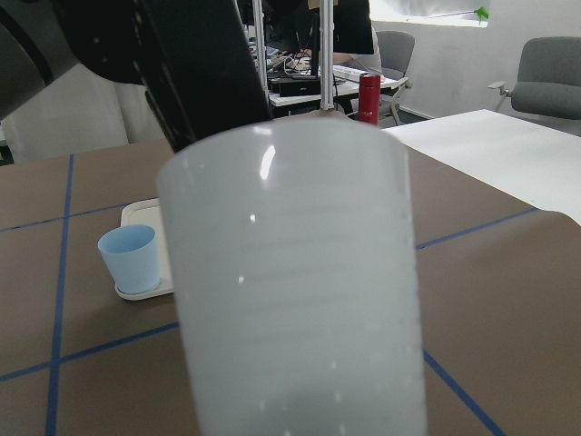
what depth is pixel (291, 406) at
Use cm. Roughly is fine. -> Pixel (291, 406) sits about 13 cm away.
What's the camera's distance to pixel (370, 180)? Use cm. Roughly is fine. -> Roughly 14 cm.
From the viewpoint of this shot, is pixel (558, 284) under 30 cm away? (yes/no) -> no
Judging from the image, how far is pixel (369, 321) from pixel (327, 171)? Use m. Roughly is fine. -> Best guess: 0.05 m.
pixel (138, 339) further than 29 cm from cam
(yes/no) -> yes
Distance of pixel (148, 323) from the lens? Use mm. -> Roughly 554 mm.
